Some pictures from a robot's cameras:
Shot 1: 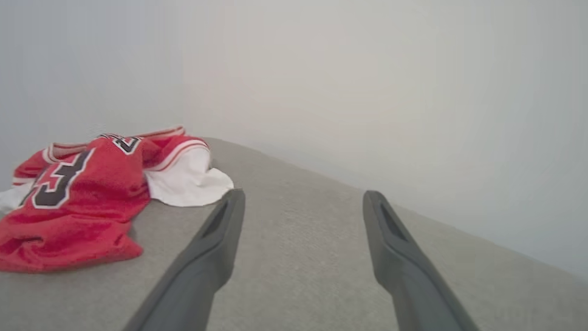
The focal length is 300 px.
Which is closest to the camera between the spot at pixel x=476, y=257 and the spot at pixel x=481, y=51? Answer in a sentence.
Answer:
From the camera's viewpoint, the closer of the spot at pixel x=476, y=257 and the spot at pixel x=481, y=51 is the spot at pixel x=476, y=257.
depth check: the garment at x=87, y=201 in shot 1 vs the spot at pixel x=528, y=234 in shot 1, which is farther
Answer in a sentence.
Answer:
For the garment at x=87, y=201 in shot 1 versus the spot at pixel x=528, y=234 in shot 1, the deeper object is the spot at pixel x=528, y=234 in shot 1.
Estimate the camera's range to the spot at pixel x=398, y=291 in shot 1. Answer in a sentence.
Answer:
The distance between the lens and the spot at pixel x=398, y=291 in shot 1 is 0.077 m.
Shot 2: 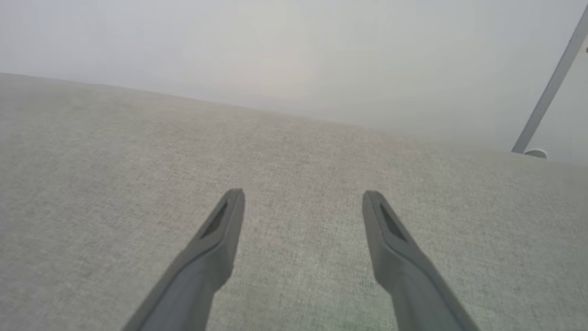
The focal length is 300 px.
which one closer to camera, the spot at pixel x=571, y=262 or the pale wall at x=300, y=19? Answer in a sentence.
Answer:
The spot at pixel x=571, y=262 and the pale wall at x=300, y=19 differ in depth, and the closer of them is the spot at pixel x=571, y=262.
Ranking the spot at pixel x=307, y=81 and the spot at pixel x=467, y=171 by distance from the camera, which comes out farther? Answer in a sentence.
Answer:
When the spot at pixel x=307, y=81 and the spot at pixel x=467, y=171 are compared by camera distance, the farther is the spot at pixel x=307, y=81.
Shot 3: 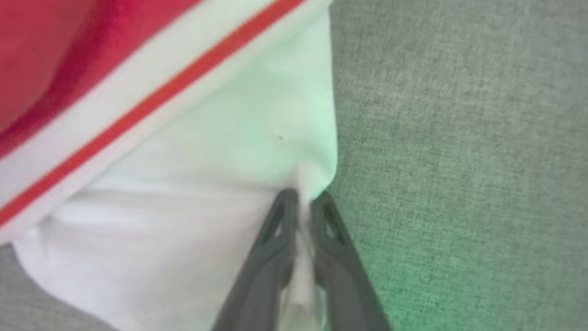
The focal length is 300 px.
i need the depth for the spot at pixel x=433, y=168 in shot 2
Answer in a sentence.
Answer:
The spot at pixel x=433, y=168 in shot 2 appears at a camera distance of 0.260 m.
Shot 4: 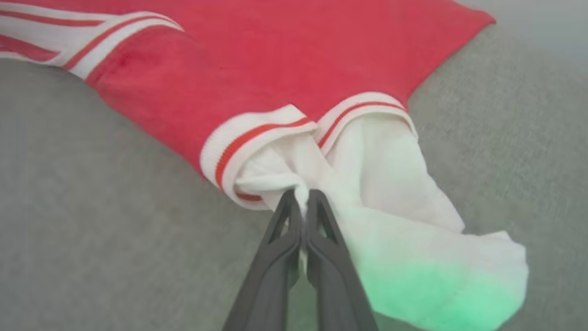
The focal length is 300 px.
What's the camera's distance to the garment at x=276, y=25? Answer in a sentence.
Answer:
The distance between the lens and the garment at x=276, y=25 is 0.201 m.
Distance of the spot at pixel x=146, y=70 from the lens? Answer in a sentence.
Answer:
The distance from the camera to the spot at pixel x=146, y=70 is 0.153 m.
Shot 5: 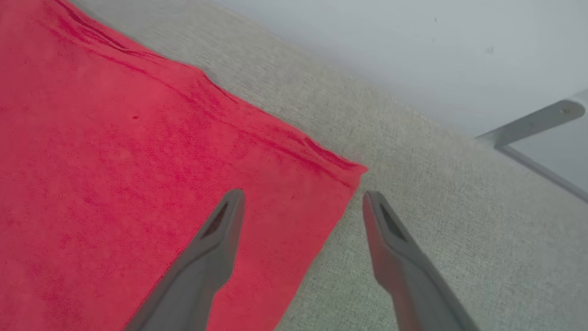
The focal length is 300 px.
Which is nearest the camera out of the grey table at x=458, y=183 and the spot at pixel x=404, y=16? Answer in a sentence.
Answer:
The nearer to the camera, of the grey table at x=458, y=183 and the spot at pixel x=404, y=16, is the grey table at x=458, y=183.
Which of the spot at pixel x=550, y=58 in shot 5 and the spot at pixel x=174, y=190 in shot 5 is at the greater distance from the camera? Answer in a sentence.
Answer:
Of the two, the spot at pixel x=550, y=58 in shot 5 and the spot at pixel x=174, y=190 in shot 5, the farther is the spot at pixel x=550, y=58 in shot 5.
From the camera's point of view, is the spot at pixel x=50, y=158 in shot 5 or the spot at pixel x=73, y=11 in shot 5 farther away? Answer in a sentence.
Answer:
Comparing how far the spot at pixel x=73, y=11 in shot 5 and the spot at pixel x=50, y=158 in shot 5 are from the camera, the farther is the spot at pixel x=73, y=11 in shot 5.
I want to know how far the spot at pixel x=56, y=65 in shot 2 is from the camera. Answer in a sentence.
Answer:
Measured from the camera, the spot at pixel x=56, y=65 in shot 2 is 0.575 m away.
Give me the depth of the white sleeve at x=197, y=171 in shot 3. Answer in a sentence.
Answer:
The white sleeve at x=197, y=171 in shot 3 sits 0.093 m from the camera.
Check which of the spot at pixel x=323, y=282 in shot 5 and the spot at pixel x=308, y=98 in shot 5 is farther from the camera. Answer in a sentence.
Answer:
Measured from the camera, the farther of the spot at pixel x=323, y=282 in shot 5 and the spot at pixel x=308, y=98 in shot 5 is the spot at pixel x=308, y=98 in shot 5.
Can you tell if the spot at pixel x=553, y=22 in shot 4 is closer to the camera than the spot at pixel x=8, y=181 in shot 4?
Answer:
nope
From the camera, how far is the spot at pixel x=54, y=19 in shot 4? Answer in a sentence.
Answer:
The estimated depth of the spot at pixel x=54, y=19 in shot 4 from the camera is 0.167 m.
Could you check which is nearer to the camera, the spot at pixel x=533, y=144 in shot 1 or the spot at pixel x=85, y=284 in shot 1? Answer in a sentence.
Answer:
Between the spot at pixel x=533, y=144 in shot 1 and the spot at pixel x=85, y=284 in shot 1, the one that comes first in depth is the spot at pixel x=85, y=284 in shot 1.
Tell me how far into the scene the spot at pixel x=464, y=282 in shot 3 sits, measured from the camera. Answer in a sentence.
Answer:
The spot at pixel x=464, y=282 in shot 3 lies at roughly 0.110 m from the camera.
